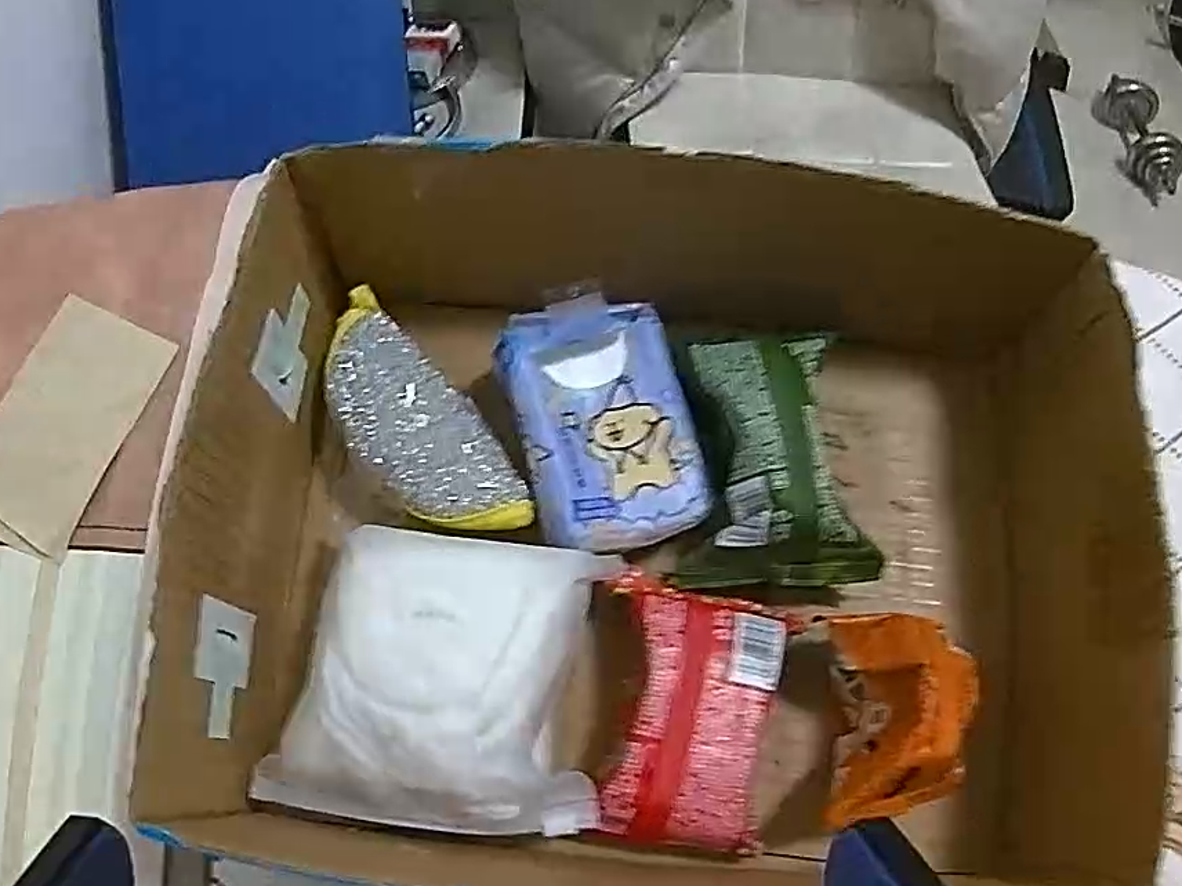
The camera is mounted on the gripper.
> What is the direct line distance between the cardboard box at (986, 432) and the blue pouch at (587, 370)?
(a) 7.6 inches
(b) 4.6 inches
a
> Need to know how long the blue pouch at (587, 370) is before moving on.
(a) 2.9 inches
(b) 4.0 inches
b
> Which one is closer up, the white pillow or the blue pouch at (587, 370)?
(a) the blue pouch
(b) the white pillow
b
